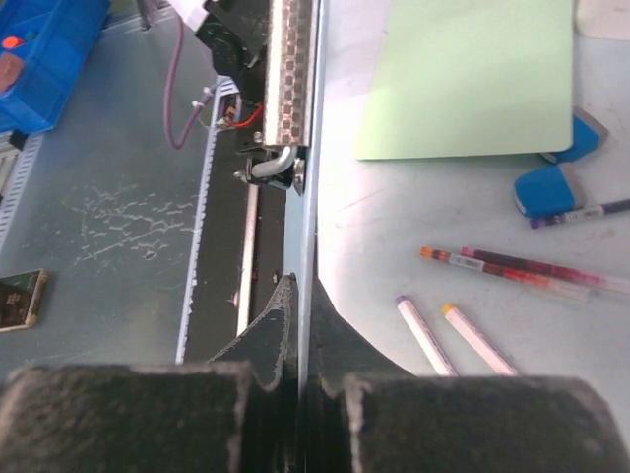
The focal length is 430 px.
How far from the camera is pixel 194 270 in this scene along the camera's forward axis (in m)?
0.488

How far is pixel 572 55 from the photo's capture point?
0.449 meters

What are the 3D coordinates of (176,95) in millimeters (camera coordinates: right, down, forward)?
(-214, -218, 648)

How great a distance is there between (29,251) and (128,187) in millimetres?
174

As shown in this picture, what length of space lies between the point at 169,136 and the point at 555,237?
1.650ft

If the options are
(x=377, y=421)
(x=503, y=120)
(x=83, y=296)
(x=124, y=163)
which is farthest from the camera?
(x=124, y=163)

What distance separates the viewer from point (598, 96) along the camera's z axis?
43.5 centimetres

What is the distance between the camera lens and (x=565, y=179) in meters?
0.385

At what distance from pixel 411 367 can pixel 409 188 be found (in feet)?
0.605

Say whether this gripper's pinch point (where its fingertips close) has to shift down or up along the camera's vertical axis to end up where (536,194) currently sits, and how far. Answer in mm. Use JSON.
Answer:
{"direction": "up", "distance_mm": 55}

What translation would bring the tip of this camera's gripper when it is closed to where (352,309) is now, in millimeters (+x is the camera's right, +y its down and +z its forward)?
(42, 54, 265)

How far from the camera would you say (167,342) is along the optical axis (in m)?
0.457

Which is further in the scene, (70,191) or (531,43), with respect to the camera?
(70,191)

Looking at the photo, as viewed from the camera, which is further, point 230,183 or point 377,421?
point 230,183

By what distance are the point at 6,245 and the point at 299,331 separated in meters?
0.692

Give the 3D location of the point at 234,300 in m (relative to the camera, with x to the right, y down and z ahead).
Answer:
(-0.086, 0.068, 0.454)

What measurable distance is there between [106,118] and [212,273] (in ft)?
1.239

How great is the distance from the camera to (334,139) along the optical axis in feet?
1.702

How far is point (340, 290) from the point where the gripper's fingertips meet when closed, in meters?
0.282

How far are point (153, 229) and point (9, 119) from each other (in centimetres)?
38.2

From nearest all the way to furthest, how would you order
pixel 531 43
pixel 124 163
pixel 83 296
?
pixel 531 43 < pixel 83 296 < pixel 124 163

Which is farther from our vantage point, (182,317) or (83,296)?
(83,296)

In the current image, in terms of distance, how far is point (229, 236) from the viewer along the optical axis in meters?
0.493

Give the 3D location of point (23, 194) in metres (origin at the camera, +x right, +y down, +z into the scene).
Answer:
(-0.464, -0.066, 0.658)

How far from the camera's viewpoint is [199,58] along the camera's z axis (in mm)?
671

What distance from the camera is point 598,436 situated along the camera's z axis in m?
0.031

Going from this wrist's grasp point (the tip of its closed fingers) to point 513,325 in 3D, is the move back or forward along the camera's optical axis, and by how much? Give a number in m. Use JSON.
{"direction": "forward", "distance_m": 0.216}
